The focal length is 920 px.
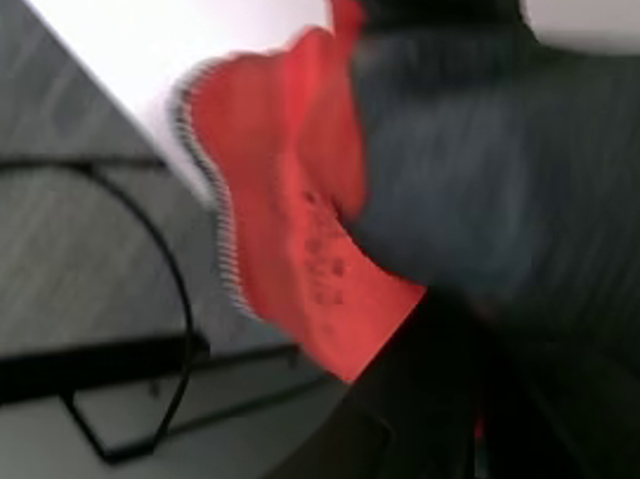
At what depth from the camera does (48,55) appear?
1.568 m

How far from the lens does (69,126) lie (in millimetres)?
1542

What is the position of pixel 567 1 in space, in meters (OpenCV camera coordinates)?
(0.104, -0.100, 0.369)

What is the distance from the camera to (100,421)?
0.622 m

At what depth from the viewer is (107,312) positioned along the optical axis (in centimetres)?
154.7

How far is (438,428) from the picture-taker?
70 millimetres

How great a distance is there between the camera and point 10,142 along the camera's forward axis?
1.623 metres

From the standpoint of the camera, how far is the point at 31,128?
1.609m

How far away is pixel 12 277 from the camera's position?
1655mm

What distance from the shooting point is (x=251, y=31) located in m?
0.439
